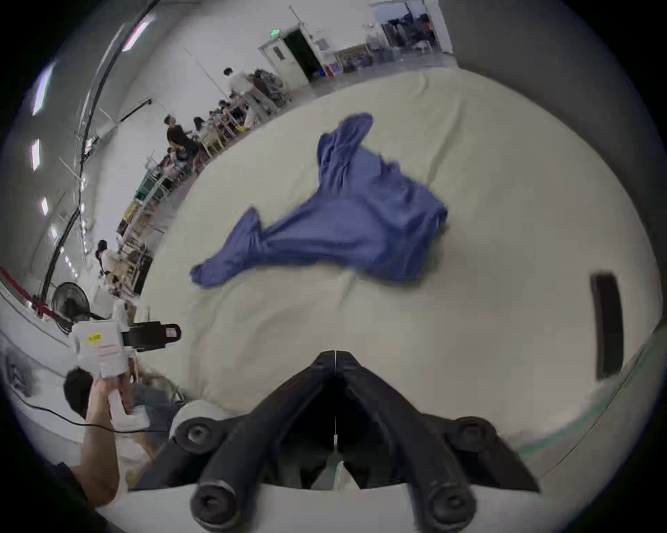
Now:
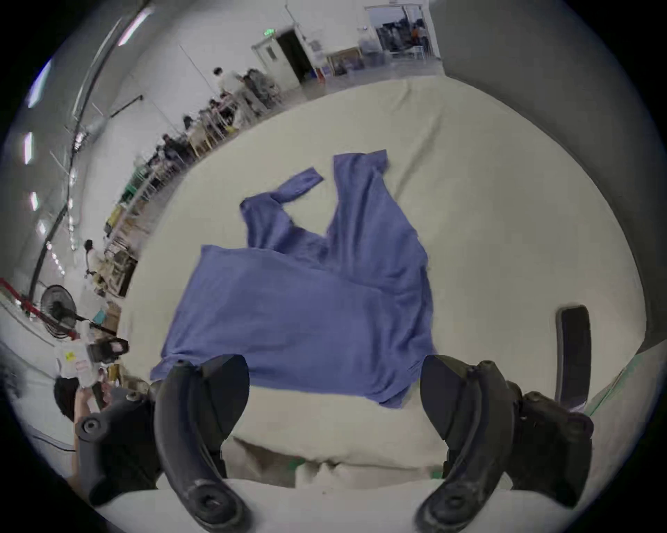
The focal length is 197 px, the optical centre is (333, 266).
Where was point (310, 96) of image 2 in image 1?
[320, 93]
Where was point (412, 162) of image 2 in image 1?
[439, 149]
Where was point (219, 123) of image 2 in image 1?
[230, 122]
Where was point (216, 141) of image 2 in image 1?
[228, 140]
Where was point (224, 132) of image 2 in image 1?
[236, 132]
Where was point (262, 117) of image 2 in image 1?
[273, 115]
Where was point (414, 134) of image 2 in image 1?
[437, 124]
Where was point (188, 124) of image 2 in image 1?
[199, 125]
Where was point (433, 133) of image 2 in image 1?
[455, 123]
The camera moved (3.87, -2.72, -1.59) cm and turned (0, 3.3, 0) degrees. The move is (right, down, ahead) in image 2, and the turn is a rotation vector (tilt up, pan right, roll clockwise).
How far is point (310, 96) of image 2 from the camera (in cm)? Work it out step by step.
In image 1: (320, 93)
Lens distortion: too large to triangulate
Estimated depth ≈ 299.6 cm
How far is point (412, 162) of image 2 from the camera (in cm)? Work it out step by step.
In image 1: (439, 149)
Lens distortion: too large to triangulate
Estimated depth ≈ 36.0 cm
